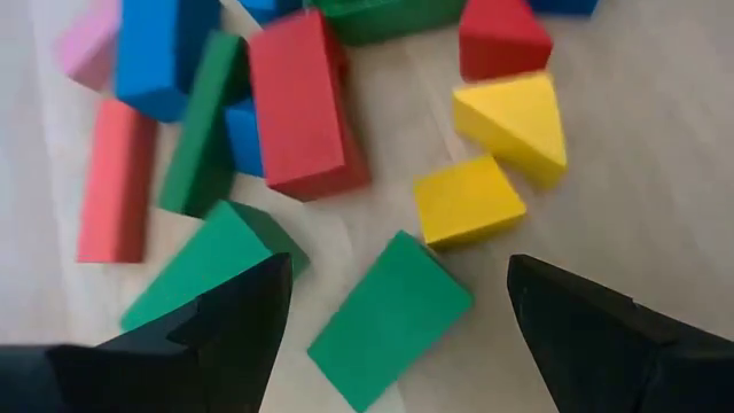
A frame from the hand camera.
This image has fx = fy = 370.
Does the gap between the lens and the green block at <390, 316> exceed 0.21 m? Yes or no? no
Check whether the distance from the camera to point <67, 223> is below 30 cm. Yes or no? yes
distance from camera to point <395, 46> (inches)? 6.0 in
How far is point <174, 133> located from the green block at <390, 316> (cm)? 13.6 cm
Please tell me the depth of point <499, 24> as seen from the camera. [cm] 11.6 cm
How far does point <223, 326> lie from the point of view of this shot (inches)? 2.6 in
